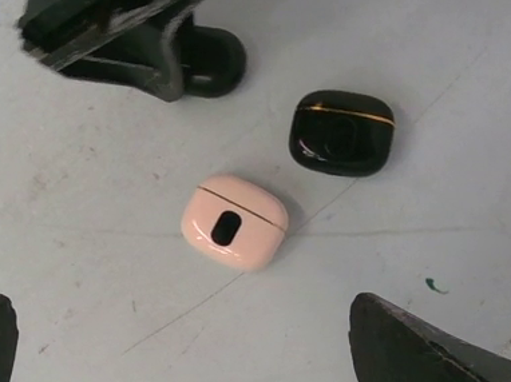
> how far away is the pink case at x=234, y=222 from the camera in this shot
29.8 centimetres.
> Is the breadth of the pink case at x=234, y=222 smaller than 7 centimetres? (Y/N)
Y.
